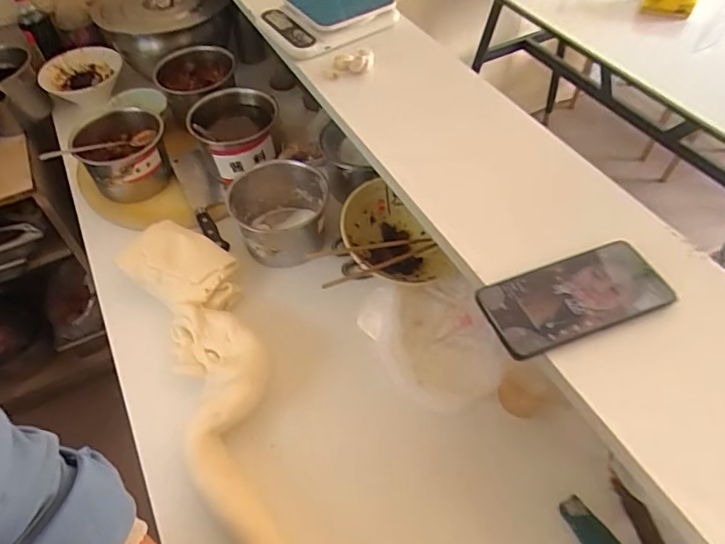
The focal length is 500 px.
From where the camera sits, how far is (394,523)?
0.646 metres

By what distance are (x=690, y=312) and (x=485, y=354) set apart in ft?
0.807

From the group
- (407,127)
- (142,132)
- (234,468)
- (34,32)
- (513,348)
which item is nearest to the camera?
(513,348)

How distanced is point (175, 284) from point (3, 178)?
0.550 m

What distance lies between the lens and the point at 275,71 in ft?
3.487

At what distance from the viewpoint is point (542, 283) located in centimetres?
47.3

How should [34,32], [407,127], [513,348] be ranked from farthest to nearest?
[34,32] → [407,127] → [513,348]

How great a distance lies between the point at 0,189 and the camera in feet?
3.148

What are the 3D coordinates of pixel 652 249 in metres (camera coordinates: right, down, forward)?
(0.286, -0.023, 0.520)

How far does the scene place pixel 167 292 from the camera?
2.368 ft

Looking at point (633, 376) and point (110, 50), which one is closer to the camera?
point (633, 376)

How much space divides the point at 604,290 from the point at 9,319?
144.5 centimetres

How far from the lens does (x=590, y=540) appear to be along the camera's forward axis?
546mm

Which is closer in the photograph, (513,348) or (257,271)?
(513,348)

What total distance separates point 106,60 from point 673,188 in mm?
1746

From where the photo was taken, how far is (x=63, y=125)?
41.71 inches

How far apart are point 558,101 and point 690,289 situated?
1737 millimetres

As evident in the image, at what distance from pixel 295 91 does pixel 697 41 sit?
6.196 ft

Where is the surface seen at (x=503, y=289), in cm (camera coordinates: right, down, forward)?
(12.9, 1.6, 47.4)

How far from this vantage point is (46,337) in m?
1.335

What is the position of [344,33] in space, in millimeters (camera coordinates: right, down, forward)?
(-28, -344, 726)

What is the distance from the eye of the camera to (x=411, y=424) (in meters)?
0.660

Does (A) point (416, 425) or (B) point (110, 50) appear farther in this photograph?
(B) point (110, 50)
